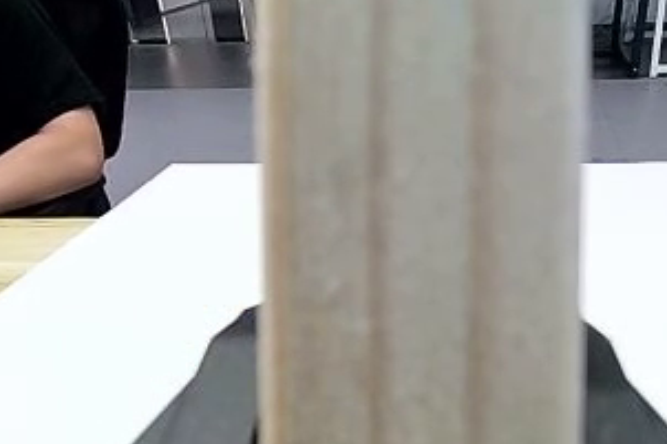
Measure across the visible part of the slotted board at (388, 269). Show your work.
Real size: about 2.4 cm
Opposite edges: (263, 269), (577, 269)
Apparent size = 577 - 263 = 314 px
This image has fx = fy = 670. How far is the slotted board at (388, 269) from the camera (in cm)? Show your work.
Depth = focal length * real size / apparent size = 670 * 2.4 / 314 = 5.1 cm
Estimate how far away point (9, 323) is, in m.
0.61
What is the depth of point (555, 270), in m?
0.05
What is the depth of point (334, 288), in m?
0.05
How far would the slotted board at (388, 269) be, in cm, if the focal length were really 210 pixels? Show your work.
Depth = focal length * real size / apparent size = 210 * 2.4 / 314 = 1.6 cm
